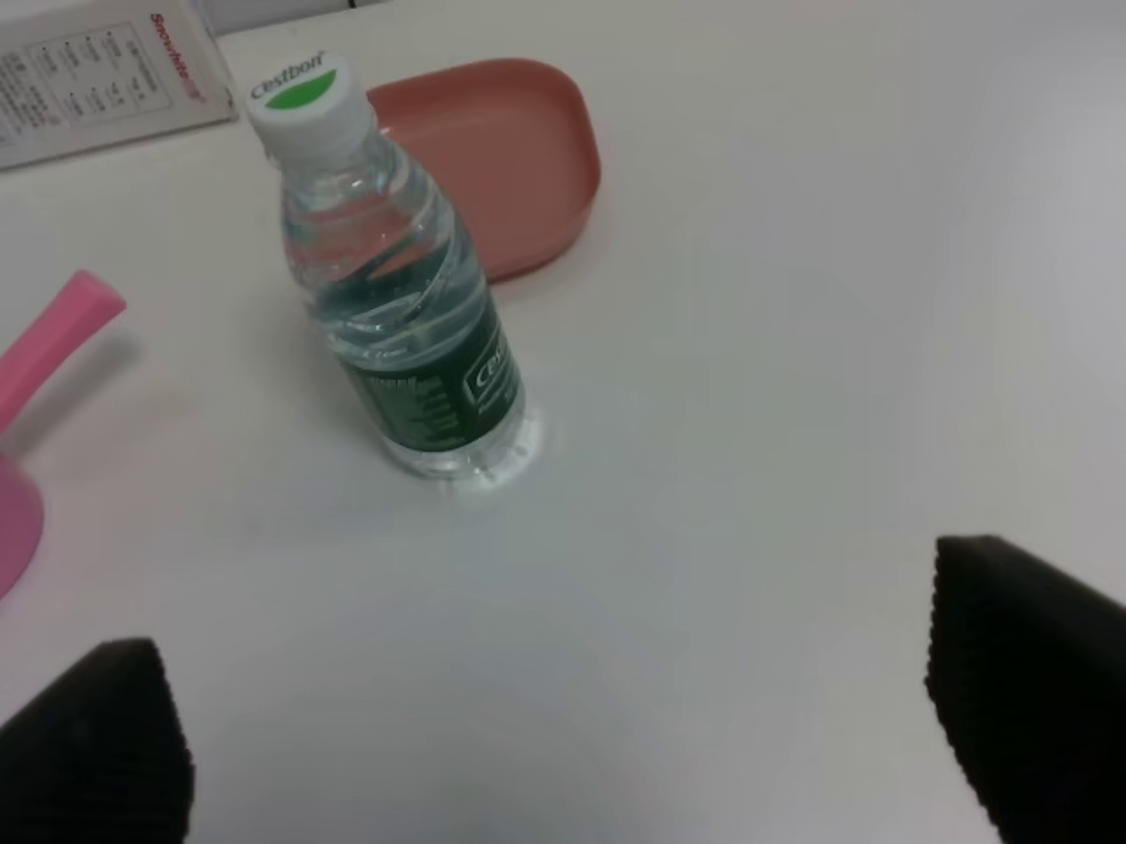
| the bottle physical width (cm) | 5.0 |
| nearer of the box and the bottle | bottle |
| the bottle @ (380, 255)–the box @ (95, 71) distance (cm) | 27.9 |
